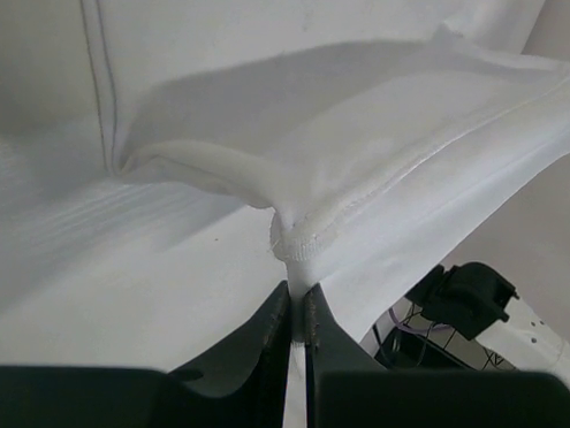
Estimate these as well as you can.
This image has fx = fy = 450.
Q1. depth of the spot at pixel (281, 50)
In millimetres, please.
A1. It's 215 mm away.

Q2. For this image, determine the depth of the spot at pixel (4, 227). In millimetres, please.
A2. 149 mm, roughly.

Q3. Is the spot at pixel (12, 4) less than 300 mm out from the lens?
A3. Yes

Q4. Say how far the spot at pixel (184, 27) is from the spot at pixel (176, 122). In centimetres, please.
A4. Best guess: 3.6 cm.

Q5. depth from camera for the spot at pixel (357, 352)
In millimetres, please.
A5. Looks like 86 mm.

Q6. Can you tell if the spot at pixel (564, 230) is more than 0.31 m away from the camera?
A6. Yes

